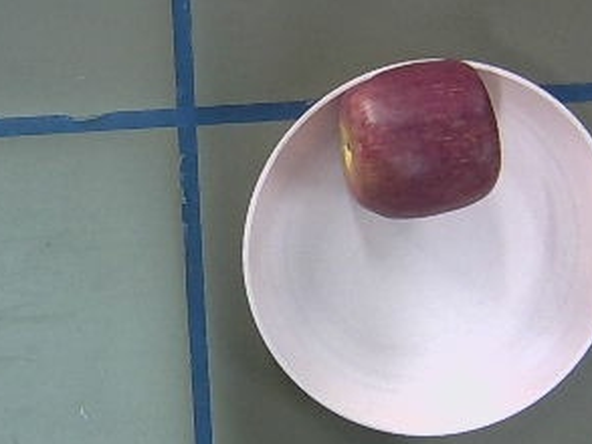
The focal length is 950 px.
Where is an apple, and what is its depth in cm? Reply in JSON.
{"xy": [419, 122], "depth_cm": 43.1}
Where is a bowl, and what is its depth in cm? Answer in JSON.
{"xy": [423, 327], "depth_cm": 52.0}
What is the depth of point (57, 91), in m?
0.502
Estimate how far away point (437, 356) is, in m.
0.522
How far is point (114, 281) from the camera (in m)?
0.519
